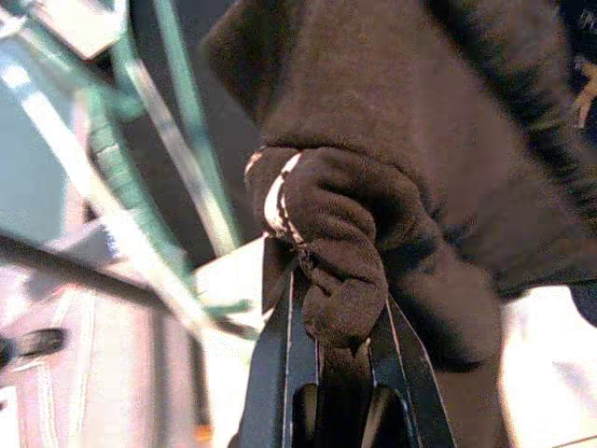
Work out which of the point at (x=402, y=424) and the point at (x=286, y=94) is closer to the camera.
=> point at (x=402, y=424)
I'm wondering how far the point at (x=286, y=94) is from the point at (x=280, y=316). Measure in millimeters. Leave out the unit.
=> 53
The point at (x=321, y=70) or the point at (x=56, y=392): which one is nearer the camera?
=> point at (x=321, y=70)
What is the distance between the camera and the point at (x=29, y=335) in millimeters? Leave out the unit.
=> 653
